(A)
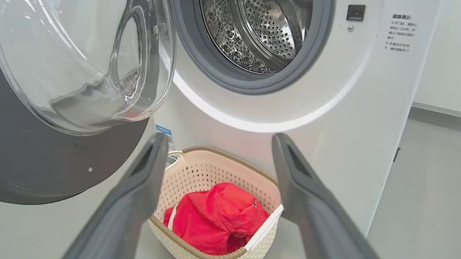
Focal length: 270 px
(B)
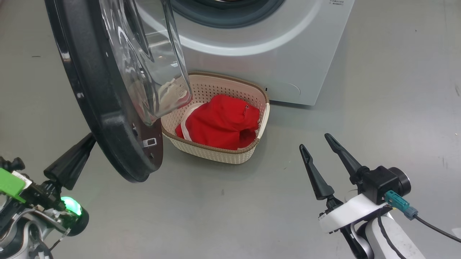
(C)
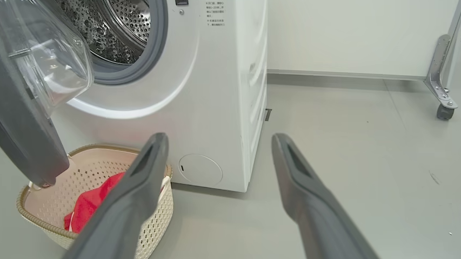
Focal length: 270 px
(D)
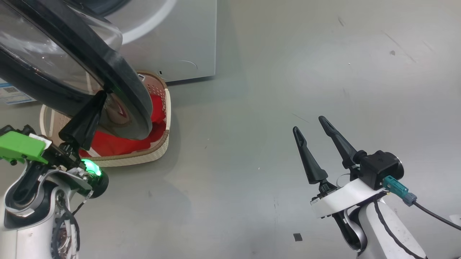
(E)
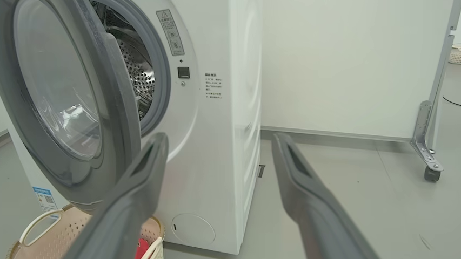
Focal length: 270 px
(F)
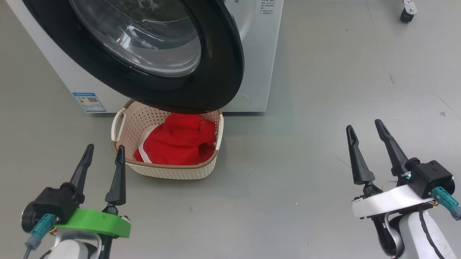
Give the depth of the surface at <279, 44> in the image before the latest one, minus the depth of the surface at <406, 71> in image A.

55.3 centimeters

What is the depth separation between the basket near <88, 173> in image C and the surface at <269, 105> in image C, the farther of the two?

34.9 centimeters

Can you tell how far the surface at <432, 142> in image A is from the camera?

72.4 centimeters

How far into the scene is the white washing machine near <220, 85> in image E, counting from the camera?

40.7 centimeters

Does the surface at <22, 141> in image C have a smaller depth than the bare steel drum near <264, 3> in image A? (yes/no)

Yes

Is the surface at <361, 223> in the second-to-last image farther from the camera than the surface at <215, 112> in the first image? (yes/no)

Yes

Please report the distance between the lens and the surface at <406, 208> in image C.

53.1 centimeters

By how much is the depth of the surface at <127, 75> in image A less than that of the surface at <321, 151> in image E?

67.4 centimeters

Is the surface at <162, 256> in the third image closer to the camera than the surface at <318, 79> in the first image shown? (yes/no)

No

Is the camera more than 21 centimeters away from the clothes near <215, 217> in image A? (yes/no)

Yes

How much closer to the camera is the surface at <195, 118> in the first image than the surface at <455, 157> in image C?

10.2 centimeters

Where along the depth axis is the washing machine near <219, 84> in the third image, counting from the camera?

42.4 centimeters

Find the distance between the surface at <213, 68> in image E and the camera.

39.9 centimeters

